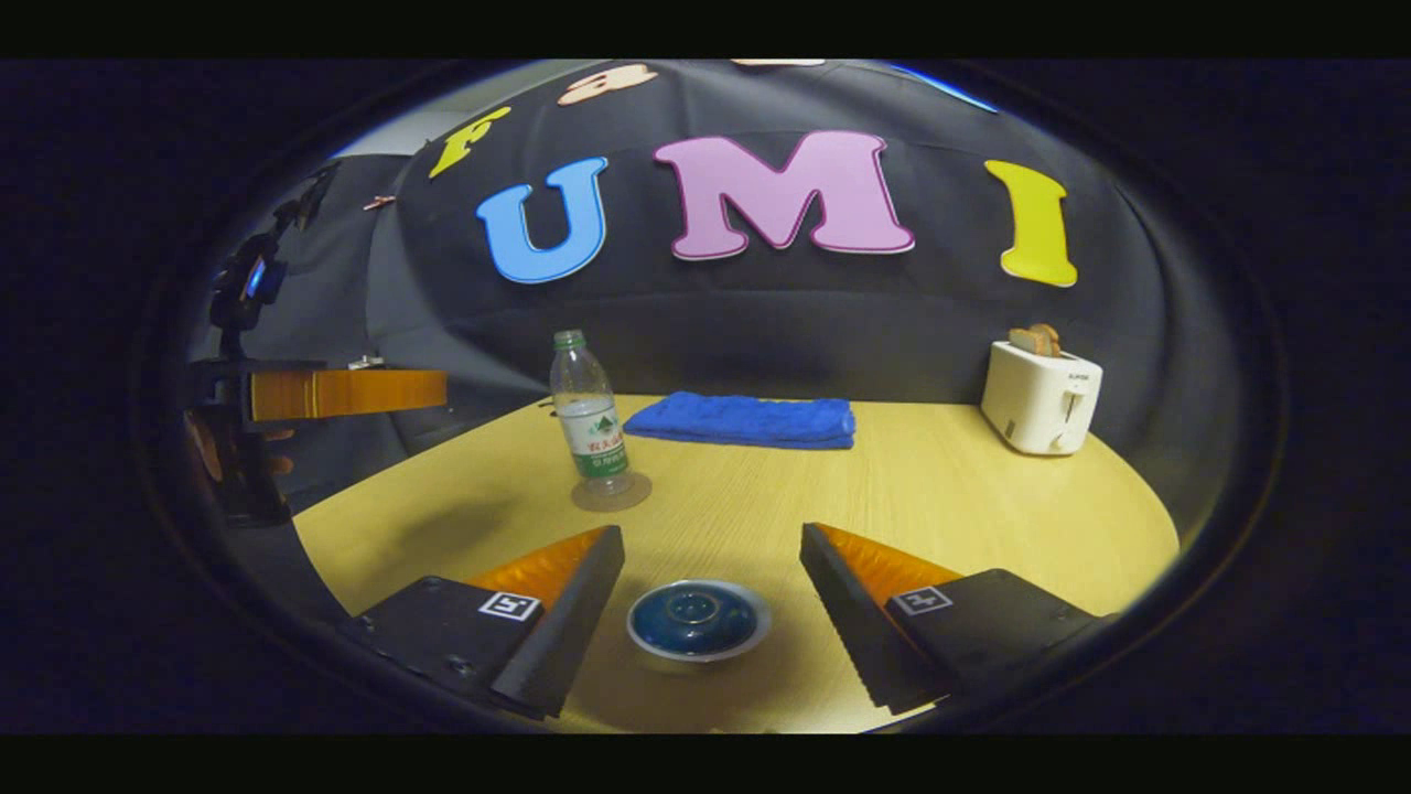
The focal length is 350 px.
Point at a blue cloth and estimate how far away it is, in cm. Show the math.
Pixel: (718, 420)
Opposite edges: (633, 414), (855, 425)
Apparent size = sqrt((855 - 633)^2 + (425 - 414)^2) = 222 px
Actual size: about 35.8 cm
Distance from the camera = focal length * actual size / apparent size = 350 * 35.8 / 222 = 56.4 cm
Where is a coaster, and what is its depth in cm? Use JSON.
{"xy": [595, 503], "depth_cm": 38.0}
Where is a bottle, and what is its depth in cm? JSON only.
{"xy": [585, 406], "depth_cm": 33.8}
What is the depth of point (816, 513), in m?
0.340
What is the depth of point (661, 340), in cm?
62.9
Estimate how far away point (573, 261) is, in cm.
56.5
